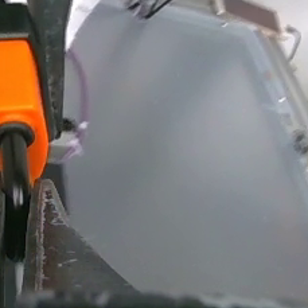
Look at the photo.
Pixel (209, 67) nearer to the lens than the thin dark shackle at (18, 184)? No
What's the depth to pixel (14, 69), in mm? 139 millimeters
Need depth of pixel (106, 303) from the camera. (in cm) 3.4 centimeters
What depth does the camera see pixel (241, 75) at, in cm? 86.6 centimeters
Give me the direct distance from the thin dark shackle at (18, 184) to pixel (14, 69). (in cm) 3.4 centimeters
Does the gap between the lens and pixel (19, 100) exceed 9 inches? No
